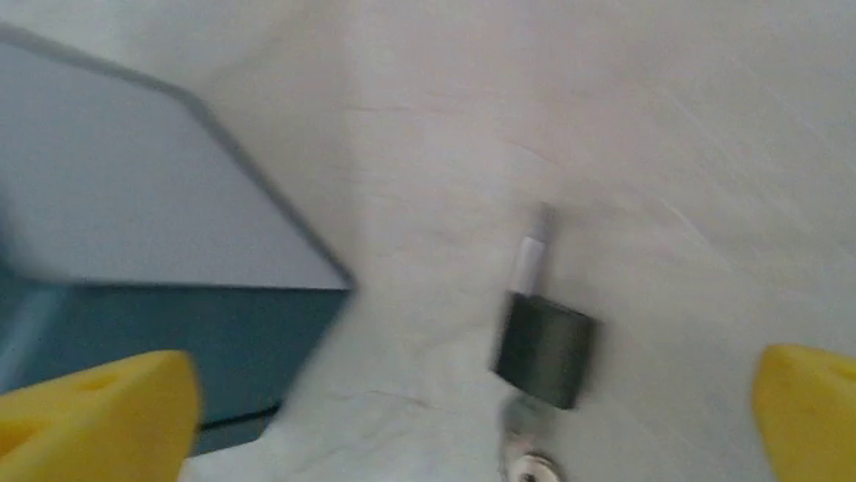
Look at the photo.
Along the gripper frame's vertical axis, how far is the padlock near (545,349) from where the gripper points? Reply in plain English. Move the gripper 0.061 m down.
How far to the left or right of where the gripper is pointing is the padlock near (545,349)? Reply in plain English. That's 0.024 m right.
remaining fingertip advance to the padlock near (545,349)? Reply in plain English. It's 0.070 m.
